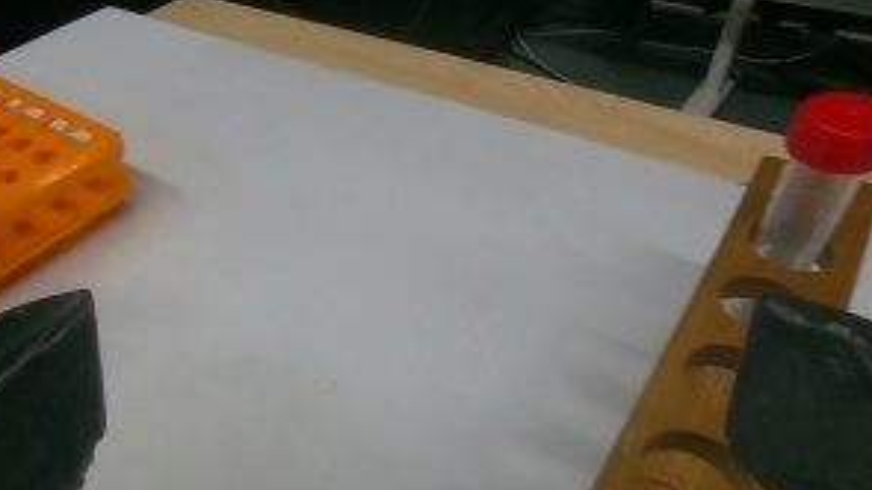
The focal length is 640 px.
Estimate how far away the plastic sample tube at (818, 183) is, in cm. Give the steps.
Real size ≈ 4.6 cm
Edge pixels: (780, 261), (863, 95)
Size in pixels = √((863 - 780)² + (261 - 95)²) = 186 px
Depth = focal length × real size / size in pixels = 640 × 4.6 / 186 = 15.8 cm
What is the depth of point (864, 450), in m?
0.066
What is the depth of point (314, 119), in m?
0.419
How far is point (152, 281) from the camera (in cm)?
31.8
